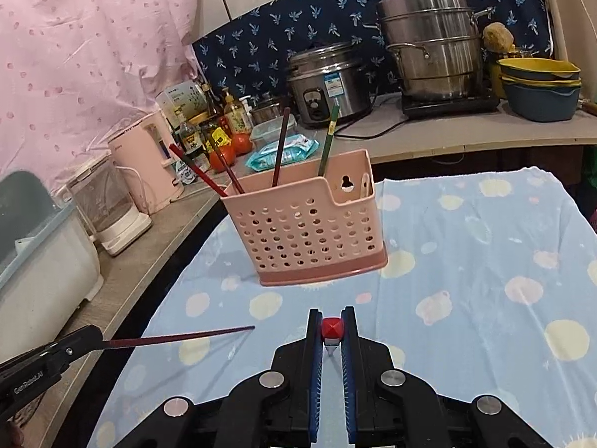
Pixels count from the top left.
Operator: Estimate the distance from the camera to the pink perforated plastic utensil holder.
A. 0.824 m
B. 1.810 m
C. 0.375 m
D. 3.976 m
Robot: C.
Operator: Estimate the distance from the camera to the red chopstick at (207,180).
A. 0.343 m
B. 0.226 m
Robot: A.
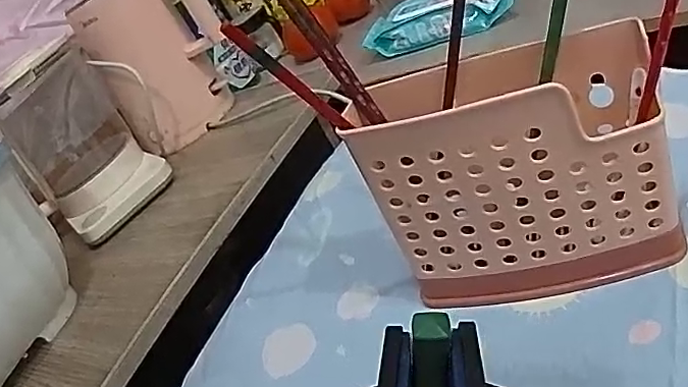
Operator: Estimate the distance from the camera to the pink perforated utensil basket.
A. 0.773 m
B. 0.362 m
Robot: B.
